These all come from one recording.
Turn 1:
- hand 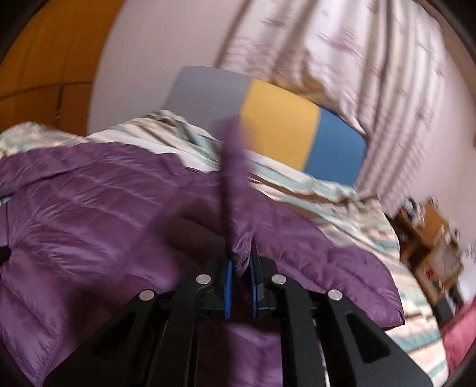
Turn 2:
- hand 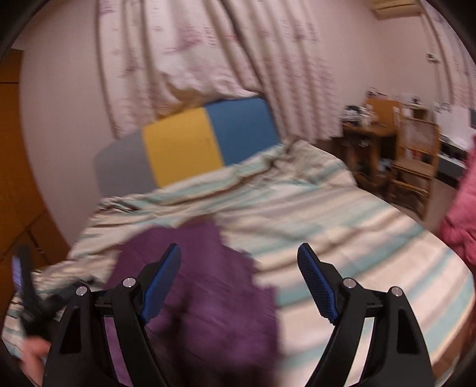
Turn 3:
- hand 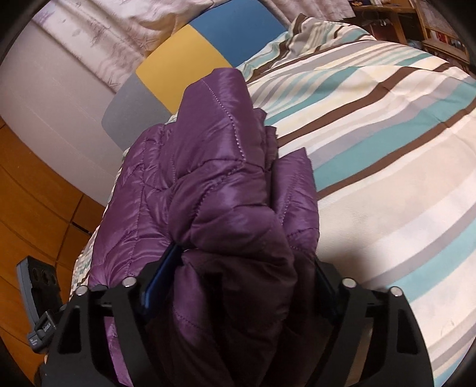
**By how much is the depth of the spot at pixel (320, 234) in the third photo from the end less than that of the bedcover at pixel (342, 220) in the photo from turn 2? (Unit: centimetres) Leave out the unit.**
6.3

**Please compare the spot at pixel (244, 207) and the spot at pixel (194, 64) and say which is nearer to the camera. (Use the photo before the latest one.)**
spot at pixel (244, 207)

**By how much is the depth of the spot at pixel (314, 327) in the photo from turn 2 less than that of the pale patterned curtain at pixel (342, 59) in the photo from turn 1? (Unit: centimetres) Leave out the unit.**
48.4

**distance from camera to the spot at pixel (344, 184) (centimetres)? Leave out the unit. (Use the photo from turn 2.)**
63.6

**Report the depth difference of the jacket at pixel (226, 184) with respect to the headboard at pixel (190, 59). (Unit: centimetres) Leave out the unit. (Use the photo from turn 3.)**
-59.0

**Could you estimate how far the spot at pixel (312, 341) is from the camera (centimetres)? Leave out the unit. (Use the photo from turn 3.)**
6.9

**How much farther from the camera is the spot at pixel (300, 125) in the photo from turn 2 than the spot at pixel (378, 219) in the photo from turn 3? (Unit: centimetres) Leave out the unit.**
105.4

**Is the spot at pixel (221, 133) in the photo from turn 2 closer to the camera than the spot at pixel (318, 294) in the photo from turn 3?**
No.

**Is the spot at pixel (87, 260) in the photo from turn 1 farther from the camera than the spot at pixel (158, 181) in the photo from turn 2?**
No.

